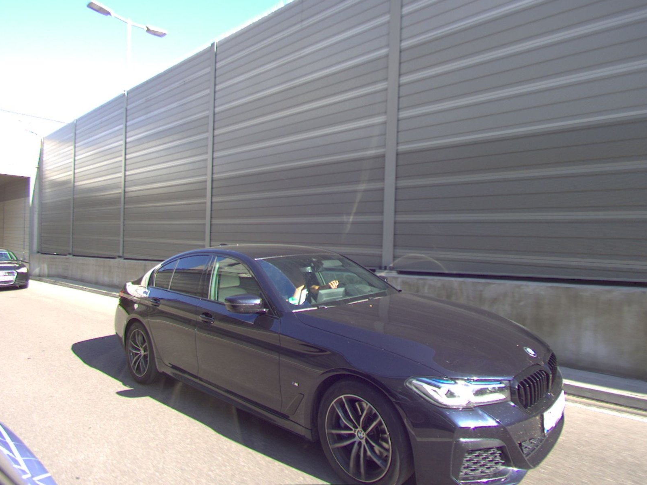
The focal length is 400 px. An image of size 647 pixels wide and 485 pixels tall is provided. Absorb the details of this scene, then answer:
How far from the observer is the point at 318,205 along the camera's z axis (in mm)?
7014

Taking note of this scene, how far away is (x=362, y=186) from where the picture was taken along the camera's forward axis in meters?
6.34

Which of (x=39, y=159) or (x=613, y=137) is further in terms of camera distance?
(x=39, y=159)

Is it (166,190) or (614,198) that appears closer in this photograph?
(614,198)

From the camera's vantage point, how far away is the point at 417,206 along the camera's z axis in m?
5.69

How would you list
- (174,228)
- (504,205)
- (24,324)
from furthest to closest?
(174,228)
(24,324)
(504,205)

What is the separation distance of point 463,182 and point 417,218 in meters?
0.80

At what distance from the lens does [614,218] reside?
4.14 metres

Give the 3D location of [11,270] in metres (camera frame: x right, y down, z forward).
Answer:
(-10.95, 0.95, 14.31)

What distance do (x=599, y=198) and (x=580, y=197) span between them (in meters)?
0.18

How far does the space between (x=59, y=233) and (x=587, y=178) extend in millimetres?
19111

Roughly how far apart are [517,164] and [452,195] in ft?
2.87

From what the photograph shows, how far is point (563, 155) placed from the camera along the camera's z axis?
449 centimetres

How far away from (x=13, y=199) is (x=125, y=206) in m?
14.0

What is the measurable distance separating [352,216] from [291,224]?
1.45m

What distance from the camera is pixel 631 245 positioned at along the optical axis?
13.3ft

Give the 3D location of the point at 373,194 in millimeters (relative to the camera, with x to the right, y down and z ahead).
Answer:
(767, -728, 6227)

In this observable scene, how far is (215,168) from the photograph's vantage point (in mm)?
9183

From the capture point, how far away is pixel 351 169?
21.4 feet

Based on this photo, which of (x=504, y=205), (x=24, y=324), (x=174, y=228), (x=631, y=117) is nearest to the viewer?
(x=631, y=117)

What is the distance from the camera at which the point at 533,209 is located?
4.70 meters

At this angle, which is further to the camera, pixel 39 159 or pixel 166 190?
pixel 39 159

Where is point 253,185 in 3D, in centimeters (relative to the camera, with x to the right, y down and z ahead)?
(-141, -114, 823)
